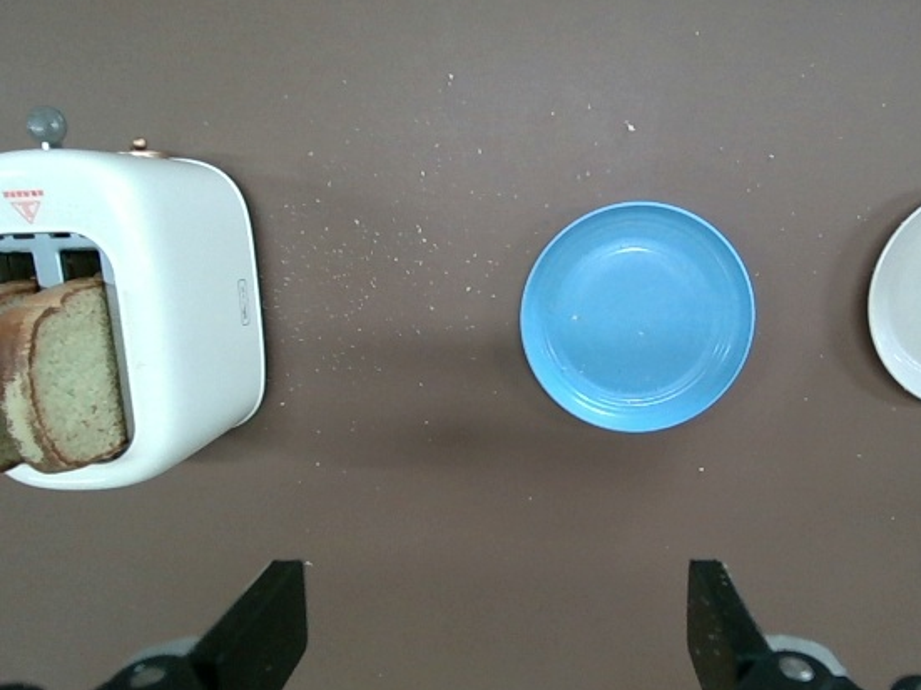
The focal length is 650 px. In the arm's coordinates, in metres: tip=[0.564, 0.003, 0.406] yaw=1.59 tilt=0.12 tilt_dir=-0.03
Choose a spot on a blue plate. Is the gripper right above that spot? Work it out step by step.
Blue plate: pixel (637, 308)
Where the gripper would land: (530, 307)
Offset right in the image ~ 0.092 m
Offset up in the image ~ -0.006 m
Image right, in the arm's axes = (cos(yaw), sin(yaw)) = (cos(1.59), sin(1.59)) = (-0.019, 1.000)
Image up, in the arm's axes = (-sin(yaw), cos(yaw)) = (-1.000, -0.019)
Move = offset right * image right + offset up * image up = 0.092 * (-0.019, 1.000) + (-0.006) * (-1.000, -0.019) = (0.004, 0.092) m
Target = tip + move = (0.564, 0.003) + (0.004, 0.092) = (0.568, 0.095) m
Distance to move = sqrt(0.004**2 + 0.092**2) = 0.092 m
Lined up (within 0.02 m)? 0.092 >= 0.02, so no
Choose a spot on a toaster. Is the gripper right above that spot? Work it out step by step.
Toaster: pixel (142, 219)
Where the gripper would land: (530, 307)
Offset right in the image ~ -0.239 m
Offset up in the image ~ 0.083 m
Image right, in the arm's axes = (cos(yaw), sin(yaw)) = (cos(1.59), sin(1.59)) = (-0.019, 1.000)
Image up, in the arm's axes = (-sin(yaw), cos(yaw)) = (-1.000, -0.019)
Move = offset right * image right + offset up * image up = -0.239 * (-0.019, 1.000) + 0.083 * (-1.000, -0.019) = (-0.078, -0.241) m
Target = tip + move = (0.564, 0.003) + (-0.078, -0.241) = (0.486, -0.238) m
Distance to move = sqrt((-0.078)**2 + (-0.241)**2) = 0.253 m
Lined up (within 0.02 m)? 0.253 >= 0.02, so no
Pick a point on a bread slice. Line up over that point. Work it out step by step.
Bread slice: pixel (61, 400)
Where the gripper would land: (530, 307)
Offset right in the image ~ -0.264 m
Offset up in the image ~ -0.016 m
Image right, in the arm's axes = (cos(yaw), sin(yaw)) = (cos(1.59), sin(1.59)) = (-0.019, 1.000)
Image up, in the arm's axes = (-sin(yaw), cos(yaw)) = (-1.000, -0.019)
Move = offset right * image right + offset up * image up = -0.264 * (-0.019, 1.000) + (-0.016) * (-1.000, -0.019) = (0.021, -0.264) m
Target = tip + move = (0.564, 0.003) + (0.021, -0.264) = (0.585, -0.261) m
Distance to move = sqrt(0.021**2 + (-0.264)**2) = 0.265 m
Lined up already (within 0.02 m)? 0.265 >= 0.02, so no
